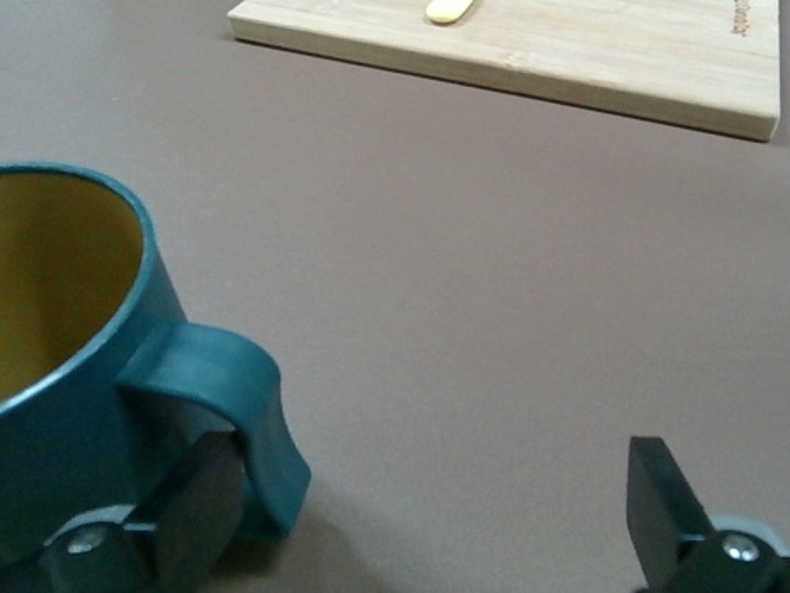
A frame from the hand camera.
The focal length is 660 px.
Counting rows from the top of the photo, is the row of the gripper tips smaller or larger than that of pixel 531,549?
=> smaller
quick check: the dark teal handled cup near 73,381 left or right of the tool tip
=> left
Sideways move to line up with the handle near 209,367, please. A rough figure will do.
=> 5 cm left
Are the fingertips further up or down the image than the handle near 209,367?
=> down
